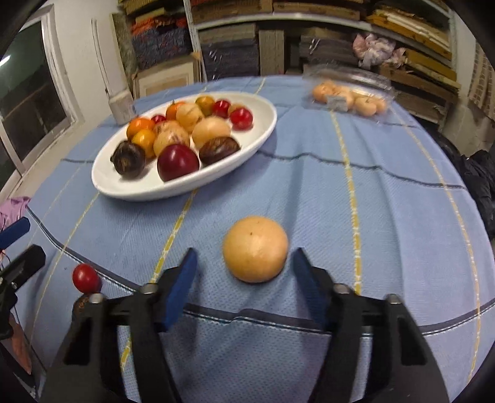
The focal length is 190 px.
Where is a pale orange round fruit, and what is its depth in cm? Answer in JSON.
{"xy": [255, 248], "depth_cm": 10.9}
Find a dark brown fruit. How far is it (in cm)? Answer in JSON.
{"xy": [127, 158], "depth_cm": 18.2}
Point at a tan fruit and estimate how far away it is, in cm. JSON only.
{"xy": [365, 107], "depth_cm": 25.5}
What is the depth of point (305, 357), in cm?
8.3
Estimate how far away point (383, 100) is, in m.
0.233
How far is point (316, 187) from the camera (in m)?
0.169
